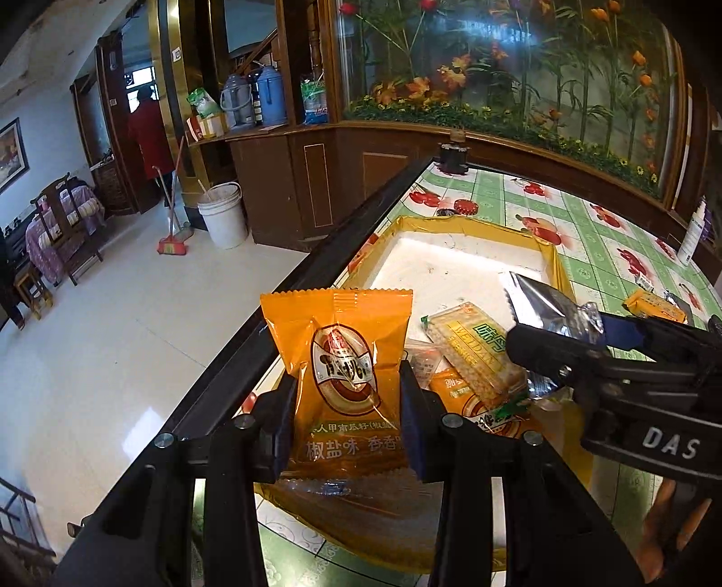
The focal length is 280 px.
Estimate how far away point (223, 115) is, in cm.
131.7
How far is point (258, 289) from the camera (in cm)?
142.7
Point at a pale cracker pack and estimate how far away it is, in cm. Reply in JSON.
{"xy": [474, 348], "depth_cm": 17.0}
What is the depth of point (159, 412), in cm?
90.8
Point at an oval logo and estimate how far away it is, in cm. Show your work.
Location: (345, 360)
Opposite edges: (335, 324), (351, 416)
Size in the image = sqrt((351 - 335)^2 + (416 - 324)^2) = 93 px
Real size: about 3.5 cm
Depth = focal length * real size / size in the image = 280 * 3.5 / 93 = 10.5 cm
